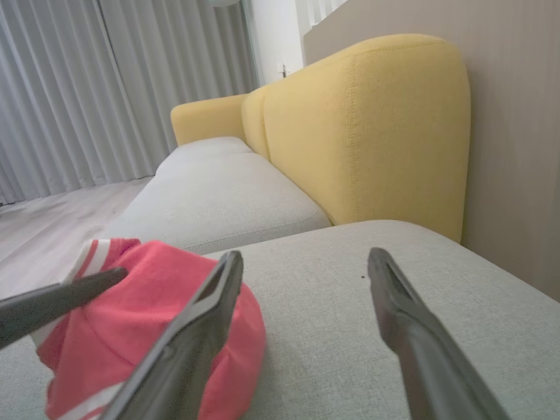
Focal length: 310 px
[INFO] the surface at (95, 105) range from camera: 11 ft.
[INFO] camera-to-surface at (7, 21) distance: 10 ft.
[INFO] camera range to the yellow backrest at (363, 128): 2 ft.
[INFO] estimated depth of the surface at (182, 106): 9 ft.
